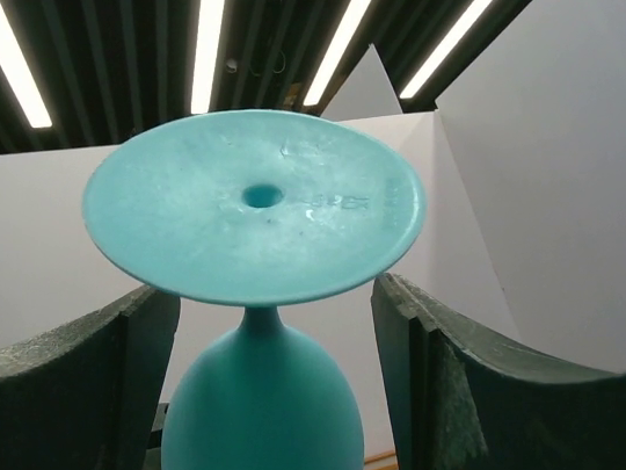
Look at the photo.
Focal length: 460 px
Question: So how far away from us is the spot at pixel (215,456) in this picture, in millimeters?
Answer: The camera is 116 mm from the spot at pixel (215,456).

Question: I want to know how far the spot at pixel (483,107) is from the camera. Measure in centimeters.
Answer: 93.0 cm from the camera.

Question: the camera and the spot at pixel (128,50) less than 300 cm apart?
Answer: yes

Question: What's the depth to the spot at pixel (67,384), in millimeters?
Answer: 73 mm.

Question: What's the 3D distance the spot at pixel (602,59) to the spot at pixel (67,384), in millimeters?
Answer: It comes to 849 mm.

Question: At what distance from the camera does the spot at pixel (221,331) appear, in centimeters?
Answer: Maybe 79.4 cm.

